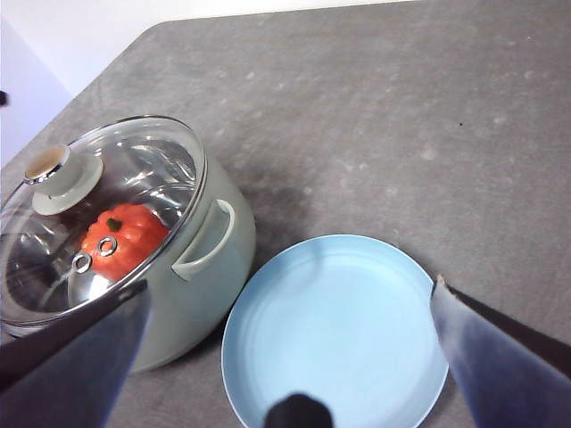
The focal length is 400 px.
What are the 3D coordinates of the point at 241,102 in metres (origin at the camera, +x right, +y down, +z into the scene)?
(-0.084, -0.179, 0.654)

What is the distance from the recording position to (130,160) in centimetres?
46.0

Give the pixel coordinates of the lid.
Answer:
(98, 218)

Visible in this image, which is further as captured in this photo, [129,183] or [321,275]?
[129,183]

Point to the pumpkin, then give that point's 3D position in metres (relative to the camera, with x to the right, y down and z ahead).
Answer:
[120,238], at (-0.164, 0.024, 0.385)

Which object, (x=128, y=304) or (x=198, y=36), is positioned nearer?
(x=128, y=304)

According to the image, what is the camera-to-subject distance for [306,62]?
0.665 meters

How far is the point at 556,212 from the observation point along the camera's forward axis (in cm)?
37.2

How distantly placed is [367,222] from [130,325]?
1.134 ft

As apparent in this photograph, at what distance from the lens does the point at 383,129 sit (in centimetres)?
51.2

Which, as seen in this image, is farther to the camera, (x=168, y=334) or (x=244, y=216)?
(x=244, y=216)

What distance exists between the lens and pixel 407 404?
31.3 centimetres

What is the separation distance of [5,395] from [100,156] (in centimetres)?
42.6

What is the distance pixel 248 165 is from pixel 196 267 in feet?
0.859

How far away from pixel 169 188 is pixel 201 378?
21.6 cm

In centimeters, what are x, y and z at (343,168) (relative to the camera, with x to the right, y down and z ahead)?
(6.3, -5.4, 49.2)

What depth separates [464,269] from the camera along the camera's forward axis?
0.368 m

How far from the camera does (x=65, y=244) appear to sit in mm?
442

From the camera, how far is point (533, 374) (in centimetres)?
8.5
